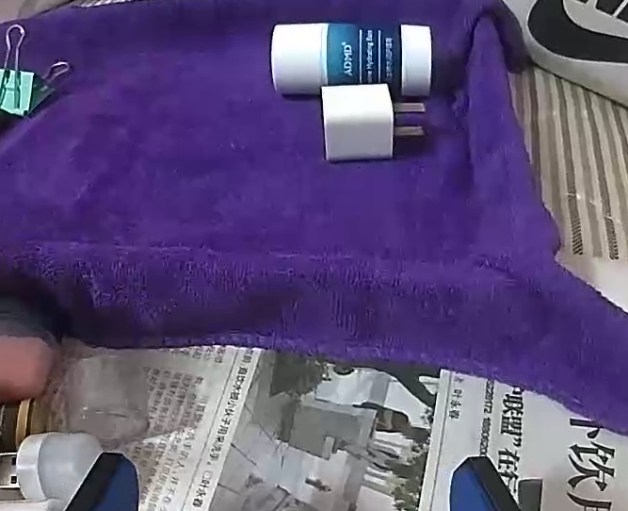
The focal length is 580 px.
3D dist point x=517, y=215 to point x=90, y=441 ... 15.0 cm.
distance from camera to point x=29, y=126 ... 29.6 cm.
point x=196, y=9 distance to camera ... 31.7 cm.
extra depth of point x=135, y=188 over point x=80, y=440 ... 9.3 cm.
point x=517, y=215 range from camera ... 17.6 cm.
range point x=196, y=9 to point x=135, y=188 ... 13.4 cm.
